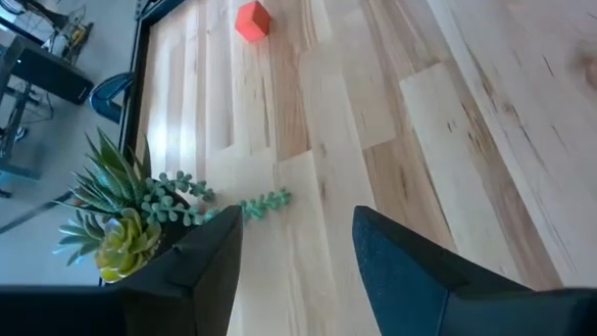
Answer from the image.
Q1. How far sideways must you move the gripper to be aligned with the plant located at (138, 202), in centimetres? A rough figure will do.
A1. 13 cm left

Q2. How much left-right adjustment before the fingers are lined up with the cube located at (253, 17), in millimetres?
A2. 34 mm left

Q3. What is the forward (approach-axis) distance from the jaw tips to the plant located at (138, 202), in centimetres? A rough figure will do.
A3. 18 cm

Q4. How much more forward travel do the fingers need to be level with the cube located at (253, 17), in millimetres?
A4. 327 mm

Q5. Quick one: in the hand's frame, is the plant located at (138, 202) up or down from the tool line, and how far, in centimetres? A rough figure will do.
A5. 8 cm down

